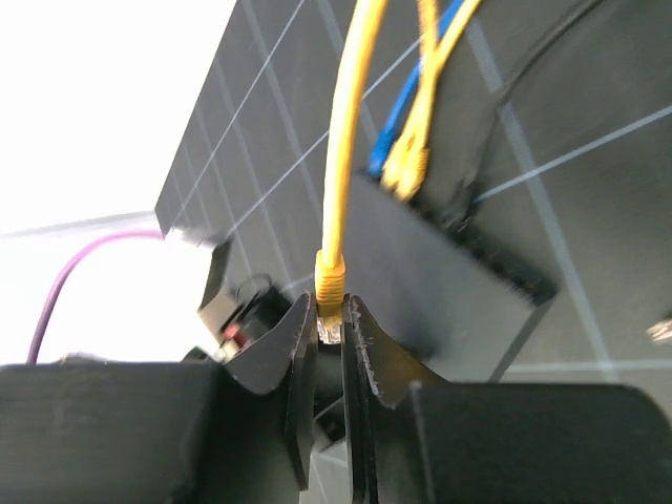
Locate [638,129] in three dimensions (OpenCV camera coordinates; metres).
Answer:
(0.133, -0.054, 0.180)

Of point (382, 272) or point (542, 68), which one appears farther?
point (382, 272)

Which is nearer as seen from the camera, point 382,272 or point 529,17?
point 529,17

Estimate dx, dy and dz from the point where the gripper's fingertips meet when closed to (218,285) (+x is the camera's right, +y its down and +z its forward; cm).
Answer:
(-7.5, 0.4, 12.1)

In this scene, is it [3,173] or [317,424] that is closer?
[317,424]

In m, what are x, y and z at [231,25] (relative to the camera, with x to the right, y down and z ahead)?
(-0.118, -0.252, 0.456)

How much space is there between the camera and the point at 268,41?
403mm

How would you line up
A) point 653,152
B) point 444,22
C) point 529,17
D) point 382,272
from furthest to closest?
1. point 382,272
2. point 444,22
3. point 529,17
4. point 653,152

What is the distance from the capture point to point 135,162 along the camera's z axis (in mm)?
738

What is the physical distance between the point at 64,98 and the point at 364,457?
2.010 feet

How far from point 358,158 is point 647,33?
20.0 centimetres

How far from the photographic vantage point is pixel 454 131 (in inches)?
10.09

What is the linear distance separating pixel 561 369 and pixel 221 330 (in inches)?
7.98

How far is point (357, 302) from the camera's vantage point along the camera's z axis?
0.426 feet

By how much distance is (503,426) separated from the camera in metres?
0.031

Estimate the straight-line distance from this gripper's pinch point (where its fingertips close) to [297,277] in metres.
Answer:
0.318

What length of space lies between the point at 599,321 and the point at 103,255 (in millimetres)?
961

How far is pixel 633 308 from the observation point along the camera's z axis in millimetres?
197

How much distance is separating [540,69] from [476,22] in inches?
1.93

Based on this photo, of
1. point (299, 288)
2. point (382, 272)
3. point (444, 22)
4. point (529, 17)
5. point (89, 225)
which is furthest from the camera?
point (89, 225)

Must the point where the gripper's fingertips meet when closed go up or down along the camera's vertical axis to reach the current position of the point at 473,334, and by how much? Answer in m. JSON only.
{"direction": "down", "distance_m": 0.032}

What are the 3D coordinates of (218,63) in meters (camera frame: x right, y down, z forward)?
(-0.147, -0.232, 0.505)

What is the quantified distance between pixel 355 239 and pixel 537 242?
135 millimetres

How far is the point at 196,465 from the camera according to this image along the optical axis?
3.3 centimetres

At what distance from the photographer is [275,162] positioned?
44.5 cm

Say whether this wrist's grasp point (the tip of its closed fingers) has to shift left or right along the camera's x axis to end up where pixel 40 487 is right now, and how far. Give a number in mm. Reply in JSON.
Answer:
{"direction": "left", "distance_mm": 18}

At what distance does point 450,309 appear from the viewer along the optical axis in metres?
0.258
